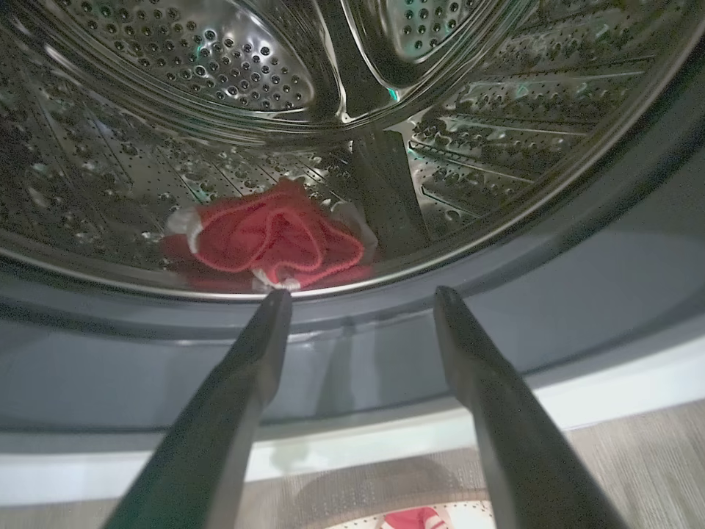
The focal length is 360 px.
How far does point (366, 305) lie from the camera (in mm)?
209

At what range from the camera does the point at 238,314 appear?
0.238m

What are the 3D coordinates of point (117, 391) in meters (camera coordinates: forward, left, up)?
(0.208, 0.135, -0.073)

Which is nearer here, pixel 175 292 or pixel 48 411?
pixel 48 411

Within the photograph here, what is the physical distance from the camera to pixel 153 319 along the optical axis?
235 millimetres

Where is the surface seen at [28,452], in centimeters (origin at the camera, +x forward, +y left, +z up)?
(17.8, 16.3, -9.4)

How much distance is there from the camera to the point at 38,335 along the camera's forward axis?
0.680ft

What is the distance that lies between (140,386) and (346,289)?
13.3 centimetres

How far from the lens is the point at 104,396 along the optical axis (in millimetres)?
204

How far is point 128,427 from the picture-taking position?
0.200 meters

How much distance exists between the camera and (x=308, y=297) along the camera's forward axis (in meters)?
0.224

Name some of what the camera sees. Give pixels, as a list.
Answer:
- steel drum (199, 73)

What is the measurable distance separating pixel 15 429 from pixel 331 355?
0.527ft

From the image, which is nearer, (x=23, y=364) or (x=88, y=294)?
(x=23, y=364)

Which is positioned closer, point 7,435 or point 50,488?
point 7,435

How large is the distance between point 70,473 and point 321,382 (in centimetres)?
19.1

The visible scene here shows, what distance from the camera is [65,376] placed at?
7.95 inches
